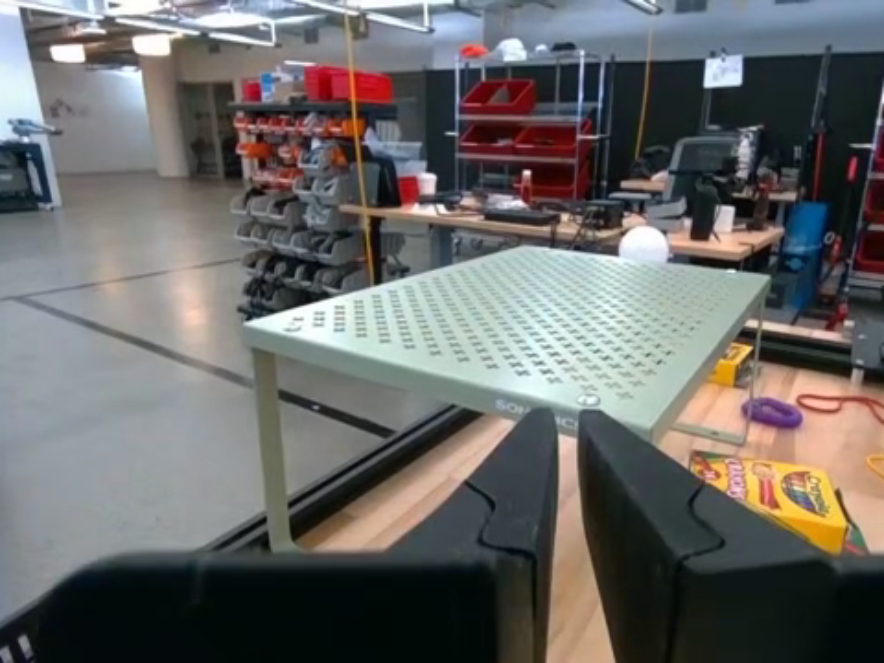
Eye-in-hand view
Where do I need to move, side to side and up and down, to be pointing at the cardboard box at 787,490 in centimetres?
right by 17.7 cm, then down by 18.5 cm
